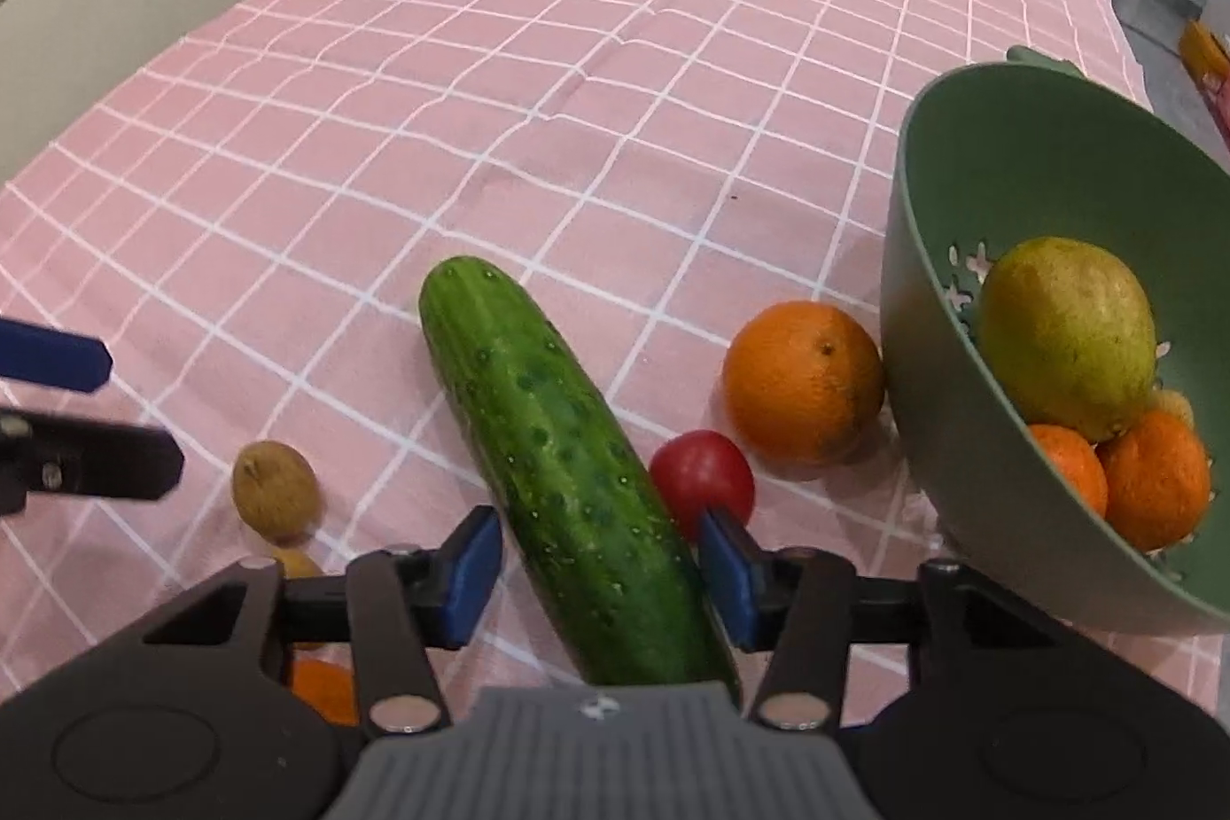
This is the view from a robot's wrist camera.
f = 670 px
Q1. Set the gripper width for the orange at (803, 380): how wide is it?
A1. 4.7cm

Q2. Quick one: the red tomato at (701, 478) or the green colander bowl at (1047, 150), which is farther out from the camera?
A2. the green colander bowl

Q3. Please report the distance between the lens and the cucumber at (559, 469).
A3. 15.1cm

